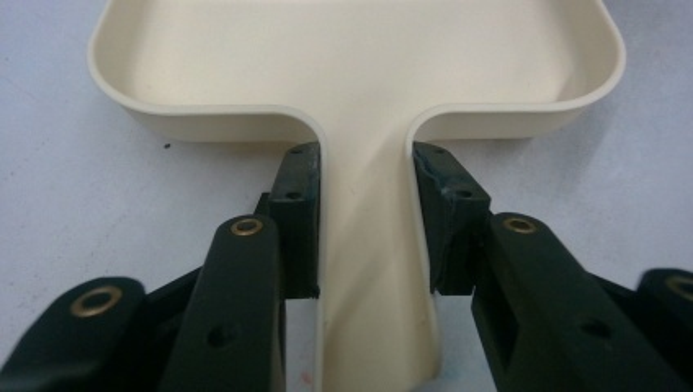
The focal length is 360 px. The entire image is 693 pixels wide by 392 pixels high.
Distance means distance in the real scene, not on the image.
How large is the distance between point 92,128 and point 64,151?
1.3 cm

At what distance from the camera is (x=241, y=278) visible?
60mm

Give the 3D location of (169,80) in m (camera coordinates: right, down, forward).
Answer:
(-0.061, -0.040, 0.122)

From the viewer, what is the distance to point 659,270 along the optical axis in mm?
63

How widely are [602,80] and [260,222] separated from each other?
11.2 centimetres

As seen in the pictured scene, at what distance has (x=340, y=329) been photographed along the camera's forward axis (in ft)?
0.323

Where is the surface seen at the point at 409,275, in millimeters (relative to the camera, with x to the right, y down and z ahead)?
(18, 23, 102)

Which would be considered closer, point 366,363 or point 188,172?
point 366,363

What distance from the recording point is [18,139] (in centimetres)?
13.5

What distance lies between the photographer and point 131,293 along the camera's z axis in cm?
5.7

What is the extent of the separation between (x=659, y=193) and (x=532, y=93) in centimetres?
6.1

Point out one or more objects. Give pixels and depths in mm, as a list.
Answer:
- dustpan (360, 56): 130 mm

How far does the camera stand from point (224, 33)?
132 millimetres

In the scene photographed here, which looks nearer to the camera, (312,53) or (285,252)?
(285,252)

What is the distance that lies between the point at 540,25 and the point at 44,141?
19.7 cm

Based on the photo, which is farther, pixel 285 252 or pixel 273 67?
pixel 273 67

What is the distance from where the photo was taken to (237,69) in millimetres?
126

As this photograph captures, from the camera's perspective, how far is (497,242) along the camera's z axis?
0.226 ft
